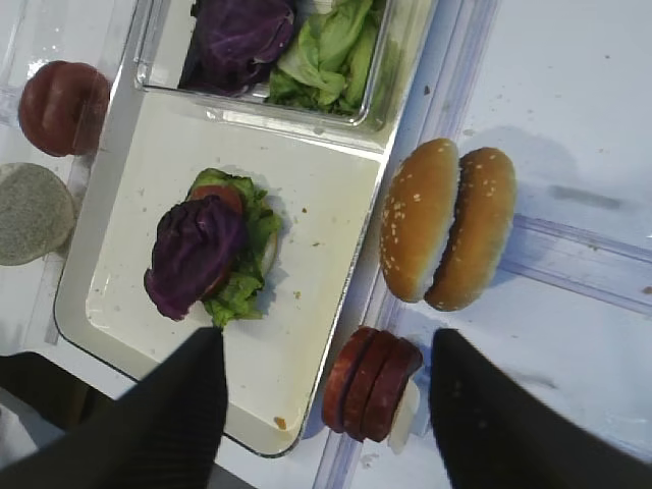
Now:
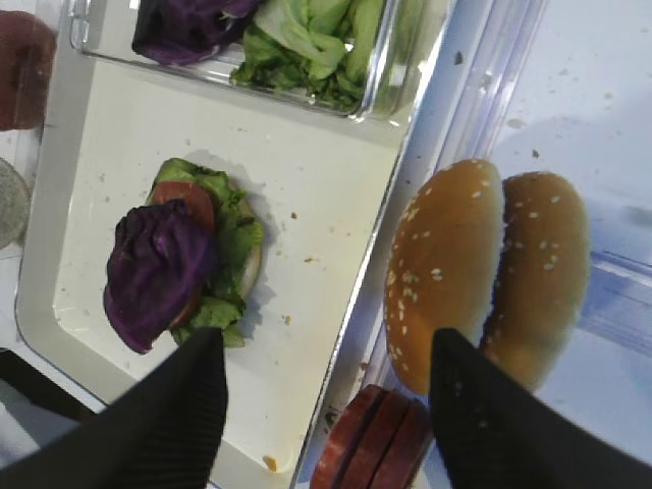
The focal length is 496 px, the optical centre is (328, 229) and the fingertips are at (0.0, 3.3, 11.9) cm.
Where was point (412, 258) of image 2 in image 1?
[400, 193]
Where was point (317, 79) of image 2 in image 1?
[324, 105]
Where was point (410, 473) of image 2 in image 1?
[402, 382]
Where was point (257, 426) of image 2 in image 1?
[269, 390]
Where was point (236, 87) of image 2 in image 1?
[261, 113]
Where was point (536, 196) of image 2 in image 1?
[481, 156]
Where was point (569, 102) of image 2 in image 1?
[505, 116]
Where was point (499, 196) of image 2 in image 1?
[456, 152]
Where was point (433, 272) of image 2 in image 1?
[414, 198]
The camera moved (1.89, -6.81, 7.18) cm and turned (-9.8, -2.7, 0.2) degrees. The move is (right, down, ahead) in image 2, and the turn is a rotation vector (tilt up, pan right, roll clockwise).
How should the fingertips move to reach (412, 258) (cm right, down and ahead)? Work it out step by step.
In image 1: (400, 193)
Lens distortion: small
Without the rotation = (400, 193) rotated by (9.8, 2.7, -0.2) degrees = (426, 105)
Shift in y = 105 - 258 = -153 px
Pixels from centre = 105 - 229 = -124 px
Depth = (focal length * move down - pixels from centre * move ahead) / shift = (496 * (-6.81) - (-124) * 7.18) / (-153) = (-3377.76 - (-890.32)) / (-153) = -2487.44 / (-153) = 16.3 cm
Right of the camera = (x - centre x) * depth / focal length = (412 - 328) * 16.3 / 496 = 2.8 cm
Down from the camera = (y - centre y) * depth / focal length = (258 - 229) * 16.3 / 496 = 1.0 cm
From the fingertips = (right, down, depth) - fingertips = (2.8, 1.0, 16.3) - (0.0, 3.3, 11.9) = (2.8, -2.3, 4.4) cm
Would the fingertips close on that exact spot? no
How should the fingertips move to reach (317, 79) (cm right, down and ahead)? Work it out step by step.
In image 1: (324, 105)
Lens distortion: small
Without the rotation = (324, 105) rotated by (9.8, 2.7, -0.2) degrees = (347, 10)
Shift in y = 10 - 79 = -69 px
Pixels from centre = 10 - 229 = -219 px
Depth = (focal length * move down - pixels from centre * move ahead) / shift = (496 * (-6.81) - (-219) * 7.18) / (-69) = (-3377.76 - (-1572.42)) / (-69) = -1805.34 / (-69) = 26.2 cm
Right of the camera = (x - centre x) * depth / focal length = (317 - 328) * 26.2 / 496 = -0.6 cm
Down from the camera = (y - centre y) * depth / focal length = (79 - 229) * 26.2 / 496 = -7.9 cm
From the fingertips = (right, down, depth) - fingertips = (-0.6, -7.9, 26.2) - (0.0, 3.3, 11.9) = (-0.6, -11.2, 14.3) cm
Would the fingertips close on that exact spot? no
